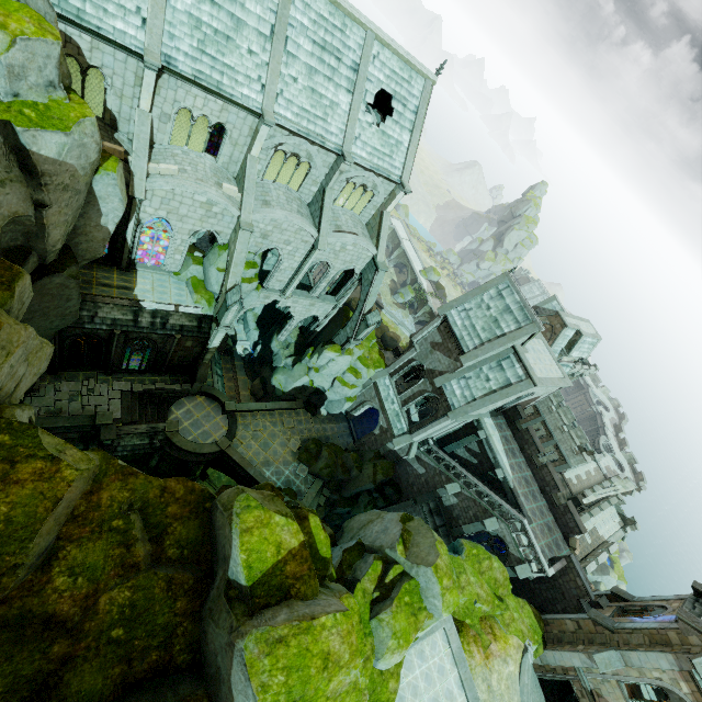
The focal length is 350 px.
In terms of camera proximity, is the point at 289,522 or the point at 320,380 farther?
the point at 320,380

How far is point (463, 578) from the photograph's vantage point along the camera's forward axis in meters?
21.0

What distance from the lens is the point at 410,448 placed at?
107 feet

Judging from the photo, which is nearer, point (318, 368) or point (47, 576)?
point (47, 576)

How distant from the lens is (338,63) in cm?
2239

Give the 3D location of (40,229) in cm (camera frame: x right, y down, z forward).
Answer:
(-1176, -458, 1327)

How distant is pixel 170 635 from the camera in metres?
10.0

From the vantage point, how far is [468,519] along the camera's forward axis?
28.2 metres

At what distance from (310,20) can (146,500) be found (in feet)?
86.9

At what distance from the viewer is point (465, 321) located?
2878 cm

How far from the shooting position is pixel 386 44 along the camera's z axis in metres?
23.6

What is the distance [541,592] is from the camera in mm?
26062

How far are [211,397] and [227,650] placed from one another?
2421cm

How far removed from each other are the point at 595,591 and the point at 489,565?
978 cm

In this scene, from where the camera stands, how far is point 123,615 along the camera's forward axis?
9734mm

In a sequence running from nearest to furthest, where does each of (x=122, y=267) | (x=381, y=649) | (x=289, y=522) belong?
(x=289, y=522) < (x=381, y=649) < (x=122, y=267)

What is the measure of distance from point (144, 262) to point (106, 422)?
11.2 metres

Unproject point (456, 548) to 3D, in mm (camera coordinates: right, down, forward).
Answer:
(6955, 13009, 23062)

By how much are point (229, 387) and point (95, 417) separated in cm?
1815

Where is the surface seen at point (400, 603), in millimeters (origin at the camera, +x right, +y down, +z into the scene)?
(2262, 11457, 15906)

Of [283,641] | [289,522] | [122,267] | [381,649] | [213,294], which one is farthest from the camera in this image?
[213,294]

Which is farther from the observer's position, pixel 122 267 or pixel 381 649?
pixel 122 267

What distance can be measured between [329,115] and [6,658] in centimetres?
2798
